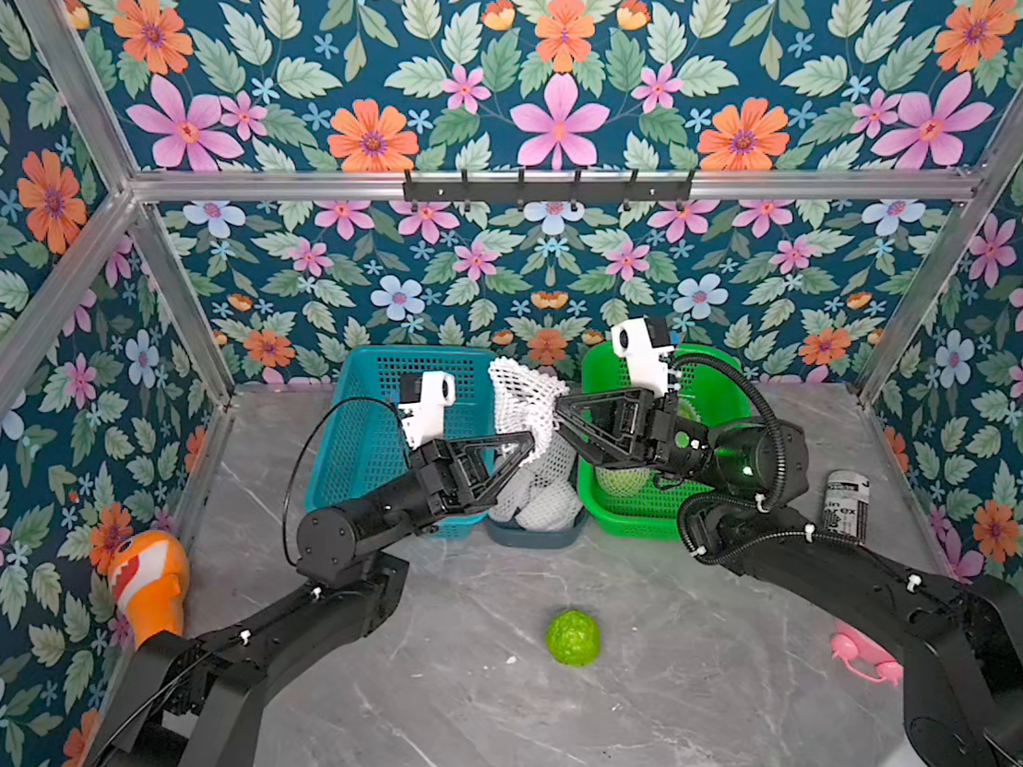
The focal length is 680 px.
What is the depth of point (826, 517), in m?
1.021
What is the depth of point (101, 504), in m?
0.927
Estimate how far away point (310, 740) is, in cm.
84.5
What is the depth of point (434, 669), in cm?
90.4
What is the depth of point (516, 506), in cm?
103.9
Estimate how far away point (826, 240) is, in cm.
103.4
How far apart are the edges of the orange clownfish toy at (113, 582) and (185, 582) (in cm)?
10.3
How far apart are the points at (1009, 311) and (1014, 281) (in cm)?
4.0
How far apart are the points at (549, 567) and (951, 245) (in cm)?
76.7
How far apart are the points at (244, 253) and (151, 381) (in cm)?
24.7
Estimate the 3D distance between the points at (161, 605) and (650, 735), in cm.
65.0
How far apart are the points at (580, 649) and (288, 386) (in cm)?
74.2
